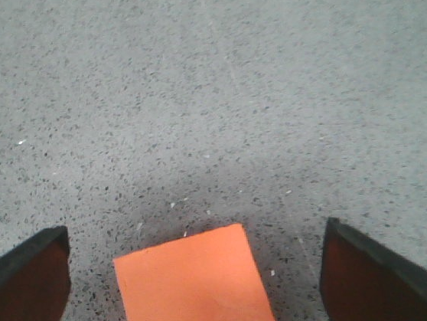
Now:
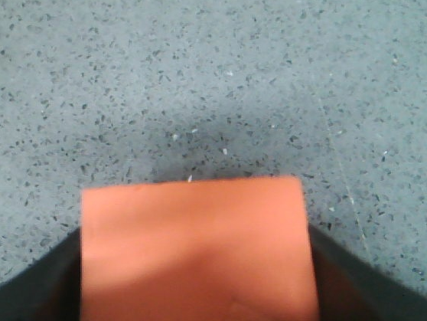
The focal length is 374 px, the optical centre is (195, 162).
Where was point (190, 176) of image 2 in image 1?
[185, 232]
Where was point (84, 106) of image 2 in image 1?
[106, 188]
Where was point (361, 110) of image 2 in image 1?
[301, 175]
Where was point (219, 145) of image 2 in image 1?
[203, 208]
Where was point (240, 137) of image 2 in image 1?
[218, 201]
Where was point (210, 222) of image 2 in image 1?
[202, 259]
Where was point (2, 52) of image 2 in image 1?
[45, 154]
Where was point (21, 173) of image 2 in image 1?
hidden
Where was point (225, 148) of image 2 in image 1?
[208, 209]
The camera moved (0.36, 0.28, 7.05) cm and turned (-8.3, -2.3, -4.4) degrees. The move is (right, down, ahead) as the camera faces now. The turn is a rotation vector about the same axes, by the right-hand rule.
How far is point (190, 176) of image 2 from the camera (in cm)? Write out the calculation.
Same point in image 1: (185, 232)
Lens distortion: small
With the camera's turn undone = (185, 232) rotated by (8.3, 2.3, 4.4) degrees = (197, 177)
Parallax in x = 197 - 190 = 7 px, too small to triangulate
Depth by eye ≈ 16.3 cm
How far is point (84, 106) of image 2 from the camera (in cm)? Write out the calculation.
Same point in image 1: (106, 188)
Lens distortion: small
With the camera's turn undone = (106, 188) rotated by (8.3, 2.3, 4.4) degrees = (122, 127)
Parallax in x = 122 - 84 = 38 px
Pixels from centre = 122 - 195 = -73 px
Depth = (focal length × move right - pixels from centre × move ahead) / parallax = (374 × 0.36 - (-73) × 7.05) / 38 = (134.64 - (-514.65)) / 38 = 649.29 / 38 = 17.1 cm
